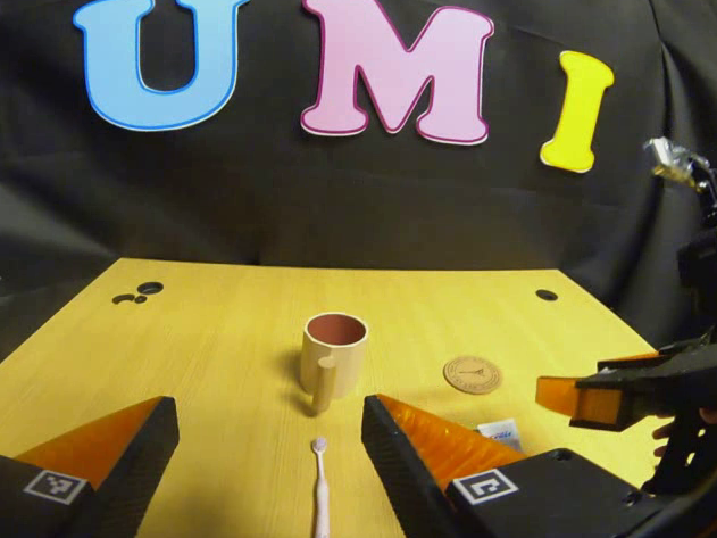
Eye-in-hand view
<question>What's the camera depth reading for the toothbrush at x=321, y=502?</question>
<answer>~277 mm.</answer>
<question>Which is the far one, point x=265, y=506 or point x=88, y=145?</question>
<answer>Point x=88, y=145.</answer>
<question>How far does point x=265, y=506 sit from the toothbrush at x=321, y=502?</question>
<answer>~51 mm.</answer>
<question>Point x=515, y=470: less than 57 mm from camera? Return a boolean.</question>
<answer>False</answer>
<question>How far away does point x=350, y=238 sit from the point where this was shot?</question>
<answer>~719 mm.</answer>
